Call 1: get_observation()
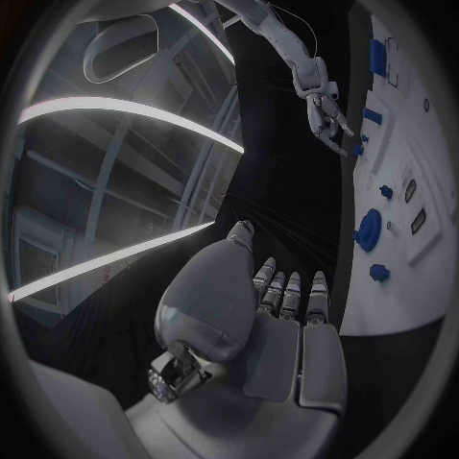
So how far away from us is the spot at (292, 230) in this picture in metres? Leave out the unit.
1.02
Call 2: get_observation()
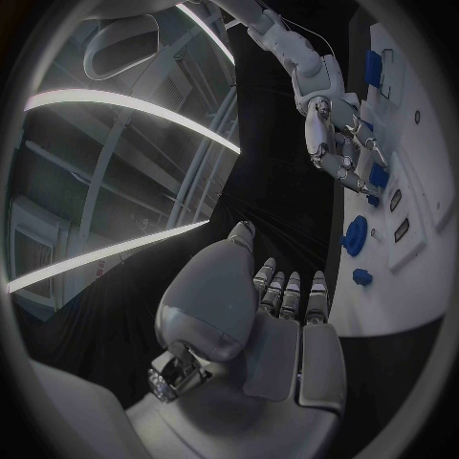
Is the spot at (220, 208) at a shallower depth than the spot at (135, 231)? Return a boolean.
true
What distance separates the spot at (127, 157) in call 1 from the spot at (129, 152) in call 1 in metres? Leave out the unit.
0.06
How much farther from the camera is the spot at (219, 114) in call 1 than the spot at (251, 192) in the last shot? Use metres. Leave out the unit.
1.11
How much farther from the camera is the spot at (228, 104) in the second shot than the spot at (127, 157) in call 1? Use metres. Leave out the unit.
1.04
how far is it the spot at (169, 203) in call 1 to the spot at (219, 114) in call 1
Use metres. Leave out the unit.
1.87
